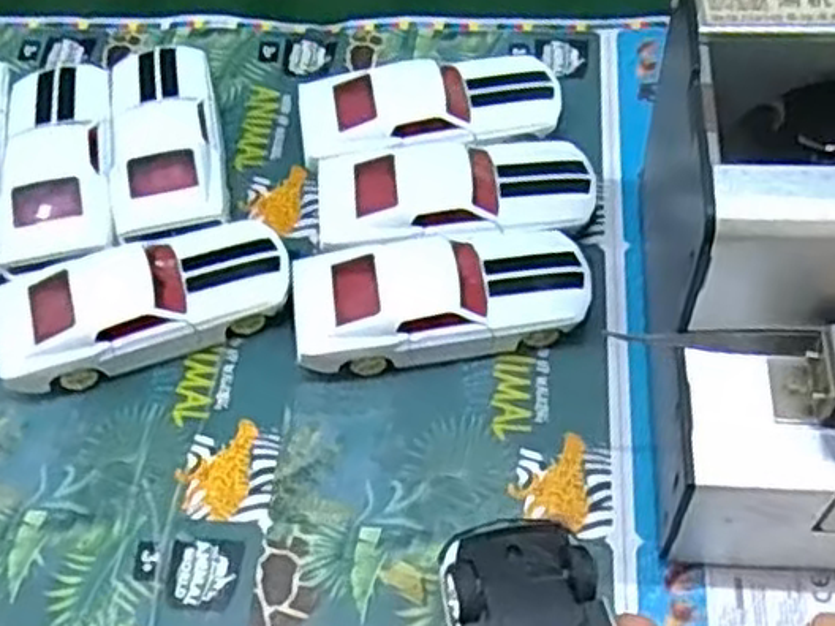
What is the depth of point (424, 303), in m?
0.409
